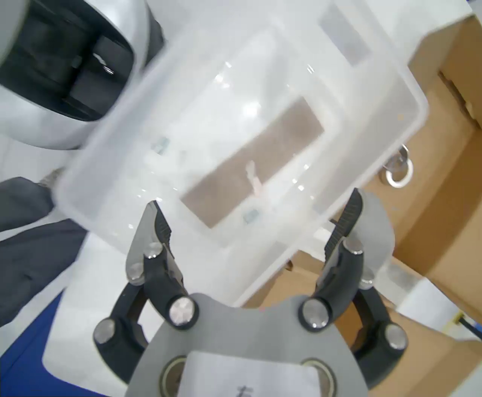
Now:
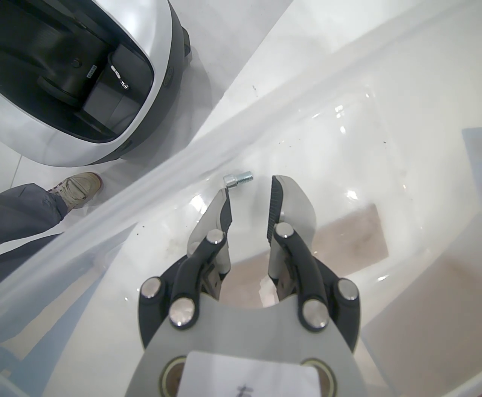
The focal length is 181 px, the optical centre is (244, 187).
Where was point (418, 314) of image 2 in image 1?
[348, 172]
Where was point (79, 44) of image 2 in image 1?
[64, 37]
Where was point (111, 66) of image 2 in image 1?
[95, 54]
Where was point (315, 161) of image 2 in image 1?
[260, 66]
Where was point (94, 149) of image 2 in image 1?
[84, 127]
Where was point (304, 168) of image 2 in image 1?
[254, 71]
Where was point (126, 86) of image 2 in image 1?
[111, 71]
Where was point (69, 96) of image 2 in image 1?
[56, 84]
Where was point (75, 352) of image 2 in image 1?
[91, 259]
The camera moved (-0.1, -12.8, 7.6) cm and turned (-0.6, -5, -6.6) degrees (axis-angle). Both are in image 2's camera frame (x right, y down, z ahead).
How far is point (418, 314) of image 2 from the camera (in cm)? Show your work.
Same point in image 1: (348, 172)
Lens distortion: too large to triangulate
Depth by eye ≈ 15.7 cm
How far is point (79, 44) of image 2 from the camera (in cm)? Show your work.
Same point in image 1: (64, 37)
Lens distortion: too large to triangulate
Depth by eye ≈ 42.9 cm
